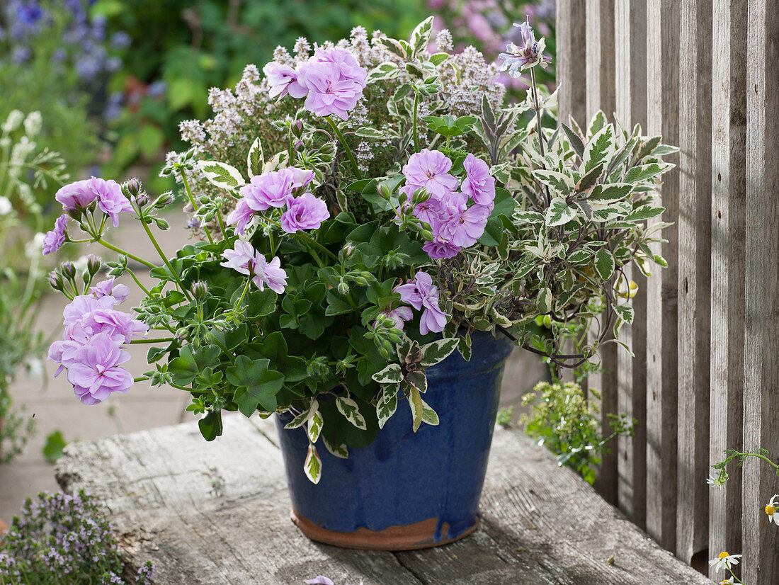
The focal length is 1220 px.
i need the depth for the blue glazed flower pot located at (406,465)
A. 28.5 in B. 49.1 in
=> B. 49.1 in
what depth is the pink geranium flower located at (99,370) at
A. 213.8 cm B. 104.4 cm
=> B. 104.4 cm
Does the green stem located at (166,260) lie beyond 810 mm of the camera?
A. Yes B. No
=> A. Yes
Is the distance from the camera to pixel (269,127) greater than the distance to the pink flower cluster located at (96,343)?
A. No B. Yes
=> B. Yes
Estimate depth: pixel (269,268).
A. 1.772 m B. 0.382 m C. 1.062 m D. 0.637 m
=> C. 1.062 m
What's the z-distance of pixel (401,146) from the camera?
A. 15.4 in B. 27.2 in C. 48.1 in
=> C. 48.1 in
